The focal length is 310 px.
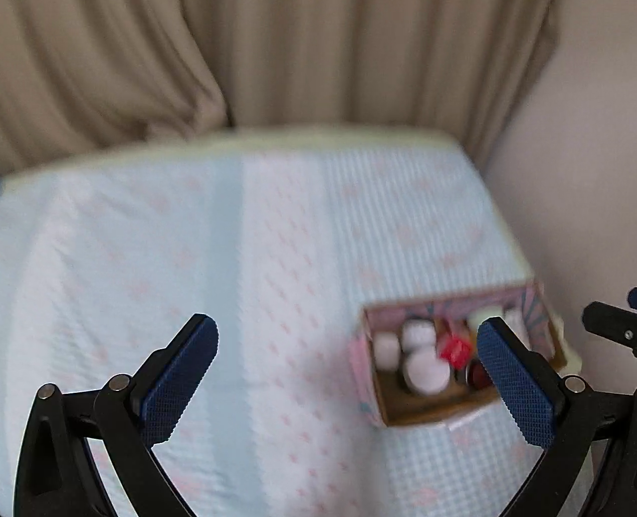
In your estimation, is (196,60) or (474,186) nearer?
(196,60)

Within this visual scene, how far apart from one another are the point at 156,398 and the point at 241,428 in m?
0.41

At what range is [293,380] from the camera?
1.500ft

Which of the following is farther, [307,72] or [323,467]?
[307,72]

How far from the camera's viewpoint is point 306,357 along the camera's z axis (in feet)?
1.57

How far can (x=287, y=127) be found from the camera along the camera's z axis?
81.4cm

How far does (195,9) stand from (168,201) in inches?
17.70

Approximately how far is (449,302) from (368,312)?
0.13m

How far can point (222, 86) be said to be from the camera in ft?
2.23

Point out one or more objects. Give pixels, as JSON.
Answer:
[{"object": "pale wall", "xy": [624, 124]}]

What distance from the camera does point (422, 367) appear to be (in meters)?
0.41

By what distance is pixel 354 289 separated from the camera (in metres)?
0.54

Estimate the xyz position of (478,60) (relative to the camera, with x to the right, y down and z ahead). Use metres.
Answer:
(0.426, -0.531, 0.623)

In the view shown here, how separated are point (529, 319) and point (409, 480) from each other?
34.3 centimetres

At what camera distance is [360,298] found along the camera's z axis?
52.9cm

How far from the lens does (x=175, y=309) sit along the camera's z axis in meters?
0.50

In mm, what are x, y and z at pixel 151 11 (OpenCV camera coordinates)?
(-384, -514, 430)

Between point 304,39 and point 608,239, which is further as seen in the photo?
point 304,39
